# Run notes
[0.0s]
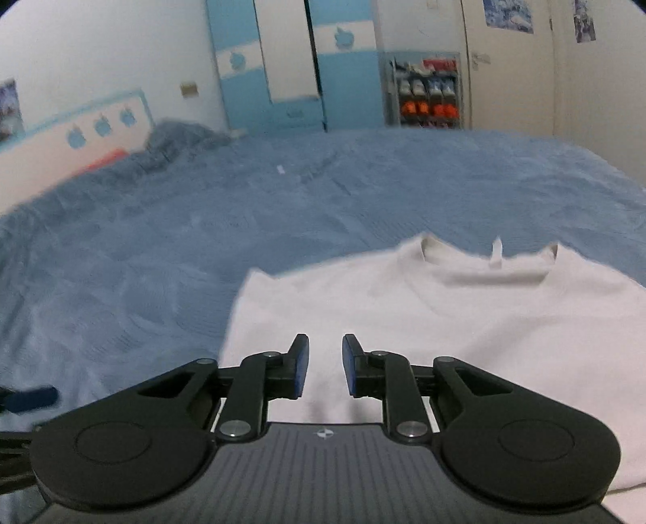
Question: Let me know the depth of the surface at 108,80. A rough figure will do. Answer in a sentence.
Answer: The surface at 108,80 appears at a camera distance of 102 cm.

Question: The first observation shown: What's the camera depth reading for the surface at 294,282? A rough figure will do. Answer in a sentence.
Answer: The depth at the surface at 294,282 is 32 cm.

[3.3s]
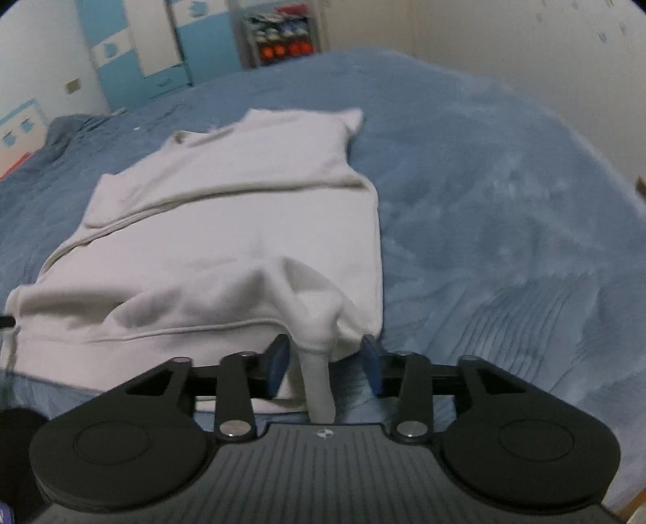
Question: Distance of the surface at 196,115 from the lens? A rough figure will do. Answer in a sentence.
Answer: Along the camera's viewing axis, the surface at 196,115 is 66 cm out.

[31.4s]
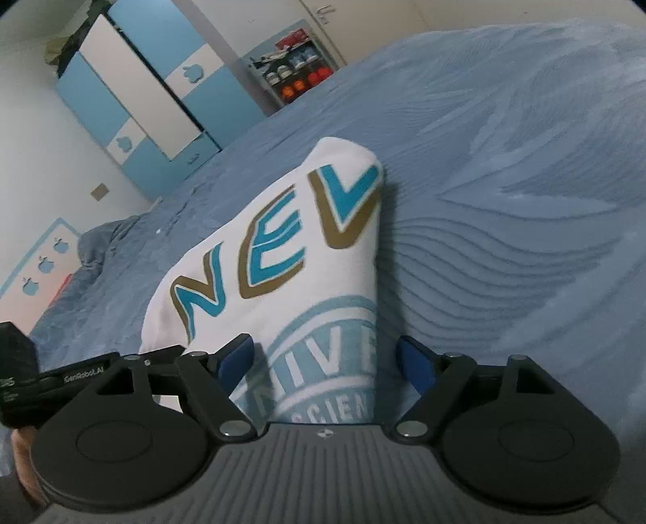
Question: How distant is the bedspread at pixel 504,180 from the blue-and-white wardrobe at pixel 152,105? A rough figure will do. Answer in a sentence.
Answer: The direct distance between the blue-and-white wardrobe at pixel 152,105 and the bedspread at pixel 504,180 works out to 234 cm.

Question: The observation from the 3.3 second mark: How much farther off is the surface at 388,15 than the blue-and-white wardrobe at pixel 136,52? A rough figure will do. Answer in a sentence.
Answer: The distance from the camera to the surface at 388,15 exceeds that to the blue-and-white wardrobe at pixel 136,52 by 44 cm.

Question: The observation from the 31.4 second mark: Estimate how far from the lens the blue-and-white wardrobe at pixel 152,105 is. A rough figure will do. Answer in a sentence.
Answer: The estimated depth of the blue-and-white wardrobe at pixel 152,105 from the camera is 165 cm.

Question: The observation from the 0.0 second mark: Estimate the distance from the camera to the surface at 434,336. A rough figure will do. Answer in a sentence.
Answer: The surface at 434,336 lies at roughly 23 cm from the camera.

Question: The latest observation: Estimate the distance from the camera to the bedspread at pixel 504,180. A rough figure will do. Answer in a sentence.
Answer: The distance between the lens and the bedspread at pixel 504,180 is 14 cm.

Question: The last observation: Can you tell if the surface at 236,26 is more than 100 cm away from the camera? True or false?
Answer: True.

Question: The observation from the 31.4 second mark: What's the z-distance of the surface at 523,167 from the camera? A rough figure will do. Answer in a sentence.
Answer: Measured from the camera, the surface at 523,167 is 14 cm away.

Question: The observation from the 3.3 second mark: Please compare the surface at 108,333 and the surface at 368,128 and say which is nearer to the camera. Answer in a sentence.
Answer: Of the surface at 108,333 and the surface at 368,128, the lower depth value goes to the surface at 108,333.

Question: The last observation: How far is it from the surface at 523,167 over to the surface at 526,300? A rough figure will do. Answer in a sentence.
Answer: The segment joining the surface at 523,167 and the surface at 526,300 has a length of 9 cm.

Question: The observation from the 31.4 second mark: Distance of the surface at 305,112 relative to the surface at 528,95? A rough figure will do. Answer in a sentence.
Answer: Measured in 3D, the distance from the surface at 528,95 to the surface at 305,112 is 55 cm.

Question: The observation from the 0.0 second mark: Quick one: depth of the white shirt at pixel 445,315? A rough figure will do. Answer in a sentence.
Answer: The camera's distance to the white shirt at pixel 445,315 comes out to 25 cm.

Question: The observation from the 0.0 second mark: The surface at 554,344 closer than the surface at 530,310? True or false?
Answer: True.

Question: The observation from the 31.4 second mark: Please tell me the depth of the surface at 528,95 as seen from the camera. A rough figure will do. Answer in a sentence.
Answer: From the lens, the surface at 528,95 is about 17 cm away.

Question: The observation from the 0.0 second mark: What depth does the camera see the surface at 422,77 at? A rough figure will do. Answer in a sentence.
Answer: The depth of the surface at 422,77 is 187 cm.

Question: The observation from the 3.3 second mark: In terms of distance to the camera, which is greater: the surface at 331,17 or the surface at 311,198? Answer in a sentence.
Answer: For the surface at 331,17 versus the surface at 311,198, the deeper object is the surface at 331,17.

